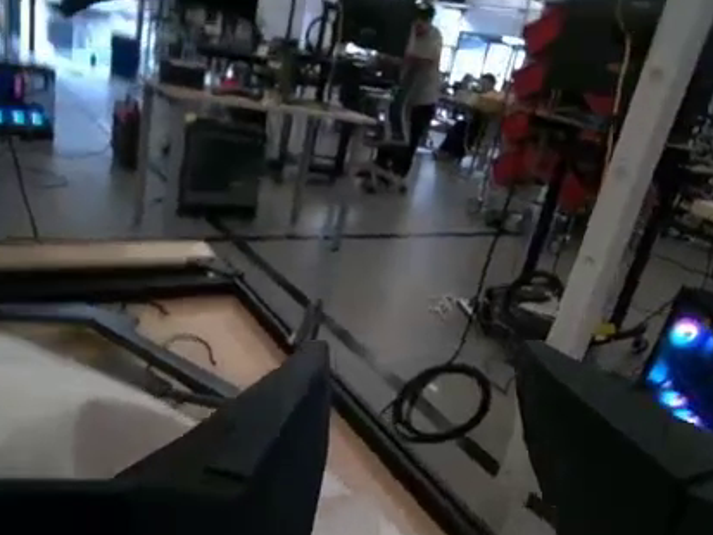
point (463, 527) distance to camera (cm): 43.2
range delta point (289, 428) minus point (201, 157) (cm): -315.2
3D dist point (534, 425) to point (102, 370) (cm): 51.0
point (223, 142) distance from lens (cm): 325.2
